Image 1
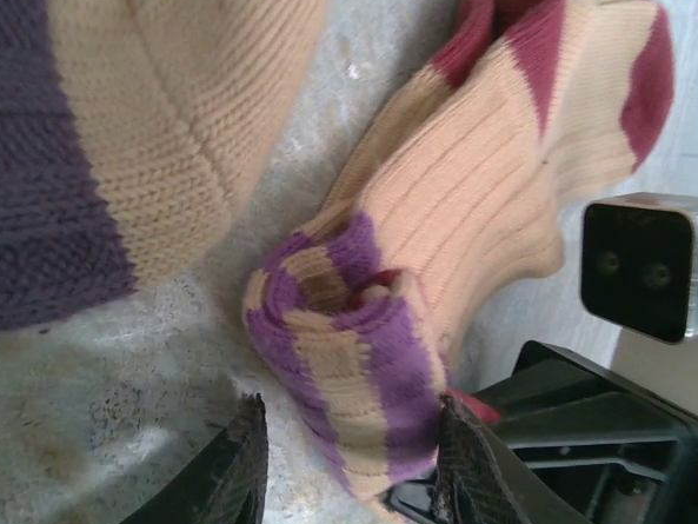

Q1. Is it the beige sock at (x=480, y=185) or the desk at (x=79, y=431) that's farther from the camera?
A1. beige sock

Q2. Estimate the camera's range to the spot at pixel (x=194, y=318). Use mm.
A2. 84

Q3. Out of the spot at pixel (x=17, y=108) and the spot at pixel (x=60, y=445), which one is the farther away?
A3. spot at pixel (x=60, y=445)

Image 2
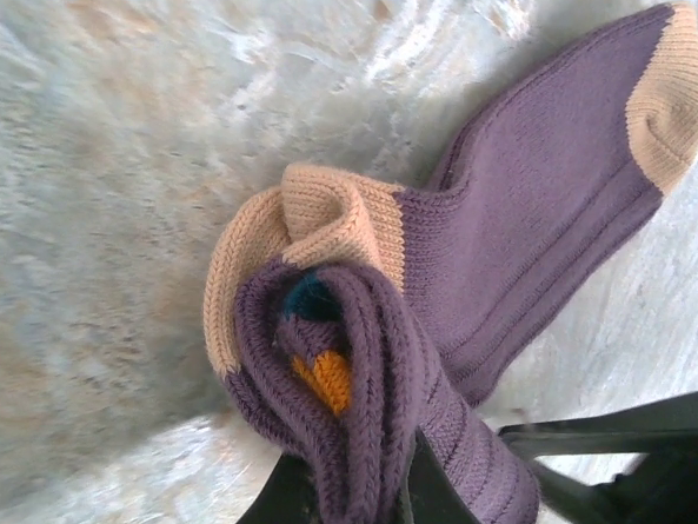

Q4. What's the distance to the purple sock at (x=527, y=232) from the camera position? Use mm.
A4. 147

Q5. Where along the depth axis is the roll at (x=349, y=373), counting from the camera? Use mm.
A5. 78

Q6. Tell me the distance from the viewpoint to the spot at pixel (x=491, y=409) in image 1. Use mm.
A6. 136

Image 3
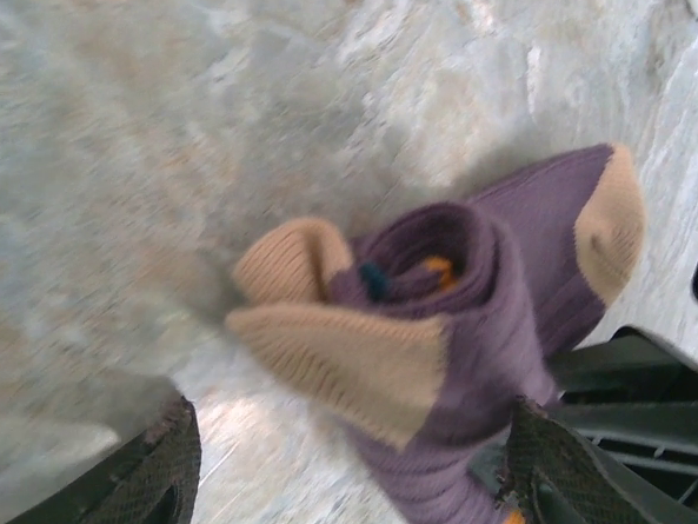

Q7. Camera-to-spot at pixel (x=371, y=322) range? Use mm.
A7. 91

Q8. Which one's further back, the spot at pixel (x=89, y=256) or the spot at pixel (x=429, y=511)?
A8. spot at pixel (x=429, y=511)

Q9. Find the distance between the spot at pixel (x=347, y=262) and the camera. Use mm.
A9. 98

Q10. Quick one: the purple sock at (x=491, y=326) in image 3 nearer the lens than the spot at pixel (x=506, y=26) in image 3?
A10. Yes

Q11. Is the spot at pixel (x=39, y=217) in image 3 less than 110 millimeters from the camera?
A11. Yes

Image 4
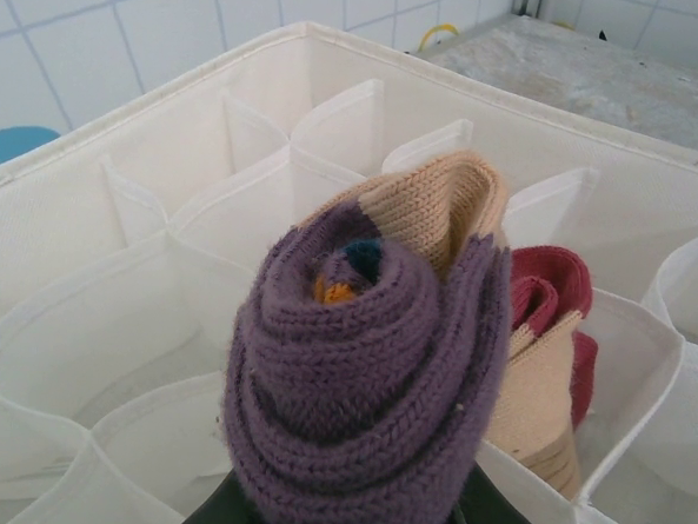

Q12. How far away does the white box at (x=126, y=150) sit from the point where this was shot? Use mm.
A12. 233

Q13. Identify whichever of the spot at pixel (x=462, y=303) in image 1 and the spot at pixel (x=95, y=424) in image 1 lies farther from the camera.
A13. spot at pixel (x=462, y=303) in image 1

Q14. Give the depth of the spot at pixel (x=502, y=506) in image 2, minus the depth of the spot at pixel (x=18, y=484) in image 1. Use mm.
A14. 44

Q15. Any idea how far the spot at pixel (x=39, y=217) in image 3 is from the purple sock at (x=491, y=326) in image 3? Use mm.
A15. 85

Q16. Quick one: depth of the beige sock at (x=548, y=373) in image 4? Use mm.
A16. 141

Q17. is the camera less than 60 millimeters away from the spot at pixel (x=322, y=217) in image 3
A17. No

